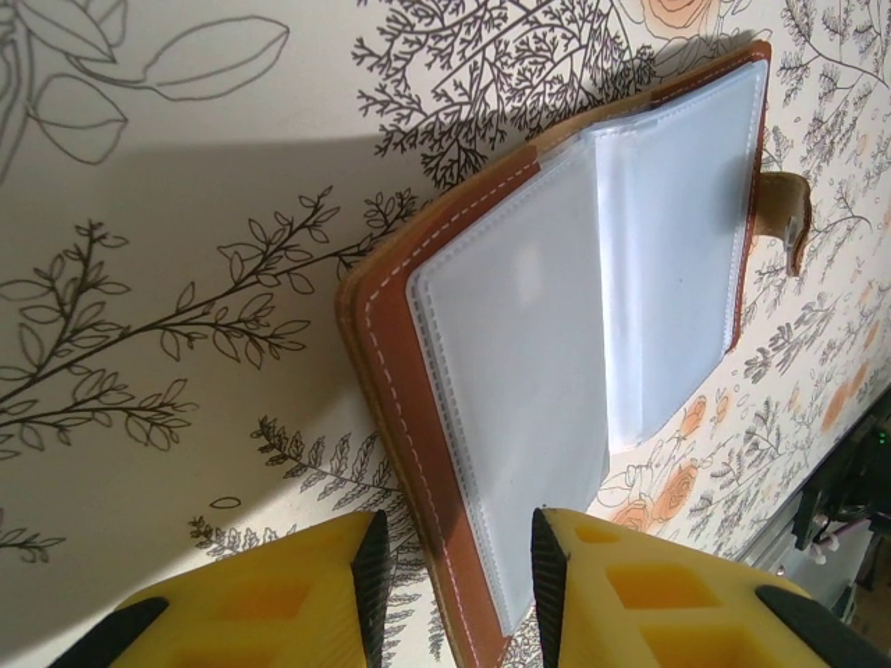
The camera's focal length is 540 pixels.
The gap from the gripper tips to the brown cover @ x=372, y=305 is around 4.4 centimetres.
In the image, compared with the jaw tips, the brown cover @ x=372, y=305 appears higher.
